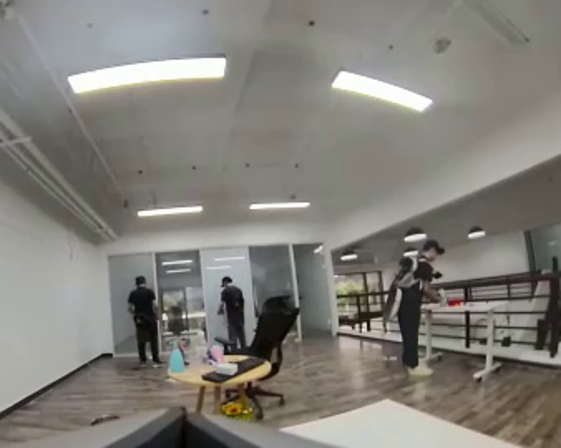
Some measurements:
- pixel (278, 88) z-depth (m): 3.39
- depth diff pixel (108, 322) - pixel (332, 389) (m): 1.54
- camera-to-pixel (347, 327) distance (m): 5.94
- depth at pixel (25, 218) (m): 2.13
- depth reading for pixel (95, 297) (m): 3.96
- sensor-to-pixel (269, 357) distance (m): 2.06
- true distance pixel (278, 88) to pixel (347, 327) (m): 5.17
